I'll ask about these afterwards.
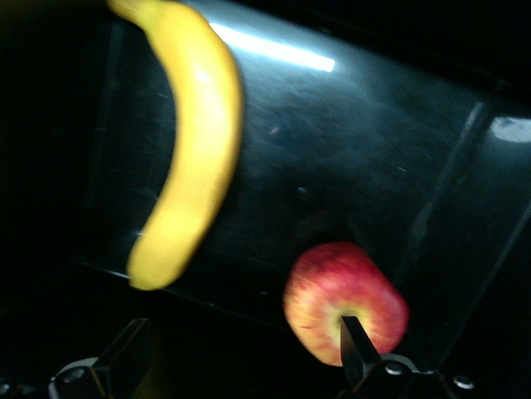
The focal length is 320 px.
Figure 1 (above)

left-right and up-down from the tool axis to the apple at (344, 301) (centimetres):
right 5.3; up 0.6
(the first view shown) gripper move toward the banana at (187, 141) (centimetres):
left 3.6; up 9.5; forward 2.9
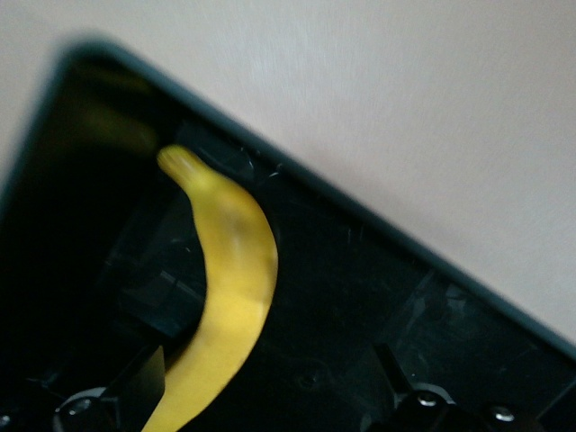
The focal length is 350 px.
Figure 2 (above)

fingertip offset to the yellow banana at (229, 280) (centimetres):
left 2.1; up 2.9; forward 2.0
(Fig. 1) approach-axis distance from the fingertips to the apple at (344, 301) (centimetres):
1.7
